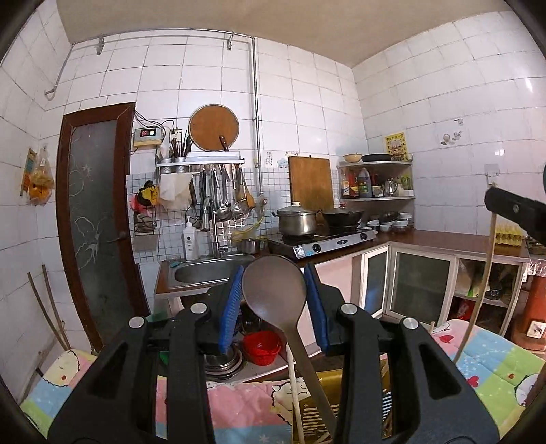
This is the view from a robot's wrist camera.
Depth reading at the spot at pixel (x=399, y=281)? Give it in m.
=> 1.34
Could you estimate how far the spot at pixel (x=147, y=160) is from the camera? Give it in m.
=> 1.20
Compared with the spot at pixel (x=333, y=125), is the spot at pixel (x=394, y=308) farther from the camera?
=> no
